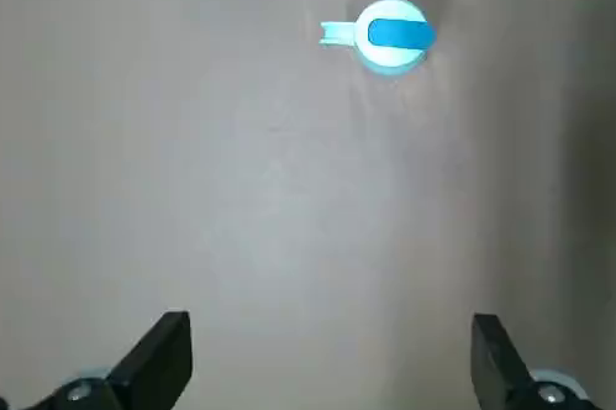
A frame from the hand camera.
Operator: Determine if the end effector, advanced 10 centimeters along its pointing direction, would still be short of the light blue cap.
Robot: yes
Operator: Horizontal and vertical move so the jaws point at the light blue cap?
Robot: The move is 3.0 centimeters right and 12.6 centimeters up.
